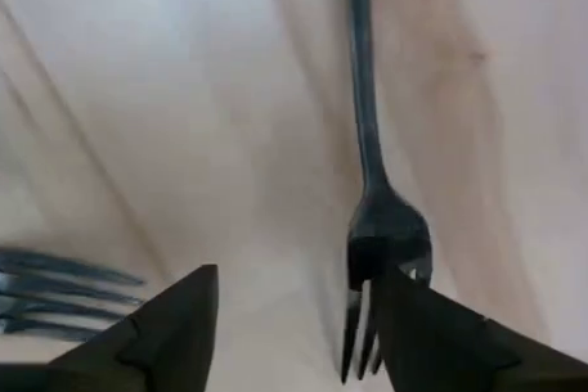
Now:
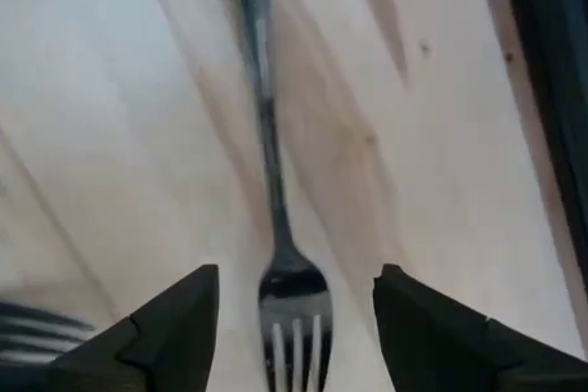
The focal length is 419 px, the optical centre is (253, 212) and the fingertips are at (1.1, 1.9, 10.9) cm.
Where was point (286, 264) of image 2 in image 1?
[378, 209]
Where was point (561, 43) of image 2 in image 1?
out of view
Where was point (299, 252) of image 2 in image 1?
[394, 192]
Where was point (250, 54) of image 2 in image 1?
out of view
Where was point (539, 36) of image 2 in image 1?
out of view
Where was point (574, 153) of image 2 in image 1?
out of view
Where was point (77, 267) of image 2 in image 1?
[119, 213]
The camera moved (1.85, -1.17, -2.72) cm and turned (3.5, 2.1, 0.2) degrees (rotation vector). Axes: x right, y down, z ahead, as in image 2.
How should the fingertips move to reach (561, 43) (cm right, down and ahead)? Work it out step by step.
In image 1: out of view, so can't triangulate
Depth by eye ≈ 14.3 cm
Right of the camera ≈ 10.6 cm
Down from the camera ≈ -5.9 cm
Offset = (right, down, depth) − fingertips = (10.6, -5.9, 14.3) − (1.1, 1.9, 10.9) = (9.5, -7.8, 3.4) cm
If I closed now, would that point be between the fingertips? no
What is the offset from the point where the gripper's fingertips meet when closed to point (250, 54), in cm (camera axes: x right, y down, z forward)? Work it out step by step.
In image 1: out of view, so can't triangulate
Depth by eye ≈ 13.9 cm
Right of the camera = (x − centre x) × depth / focal length = (250 − 253) × 13.9 / 419 = -0.1 cm
Down from the camera = (y − centre y) × depth / focal length = (54 − 212) × 13.9 / 419 = -5.2 cm
Offset = (right, down, depth) − fingertips = (-0.1, -5.2, 13.9) − (1.1, 1.9, 10.9) = (-1.2, -7.1, 3.0) cm
If I closed now, would that point be between the fingertips? no
